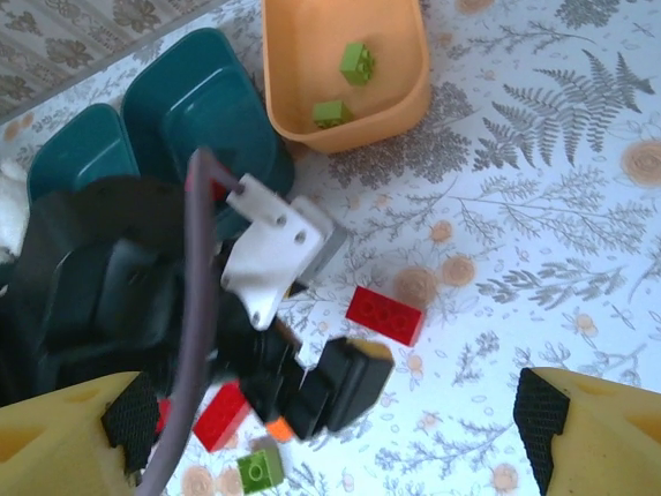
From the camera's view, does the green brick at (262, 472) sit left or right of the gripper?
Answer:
left
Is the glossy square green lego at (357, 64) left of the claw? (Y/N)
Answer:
N
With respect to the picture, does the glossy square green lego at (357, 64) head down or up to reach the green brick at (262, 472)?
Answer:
down
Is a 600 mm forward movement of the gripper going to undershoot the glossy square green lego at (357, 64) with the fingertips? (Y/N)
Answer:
N
